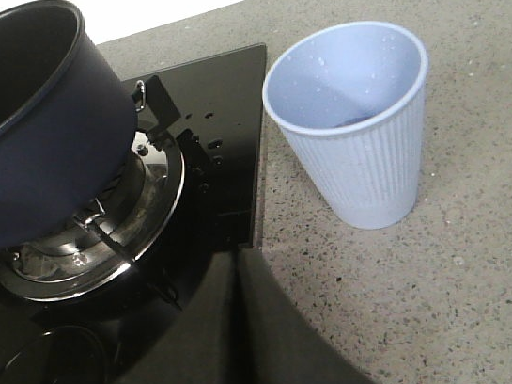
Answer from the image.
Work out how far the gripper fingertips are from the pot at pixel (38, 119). 185 mm.
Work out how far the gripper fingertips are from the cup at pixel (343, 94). 198 mm.
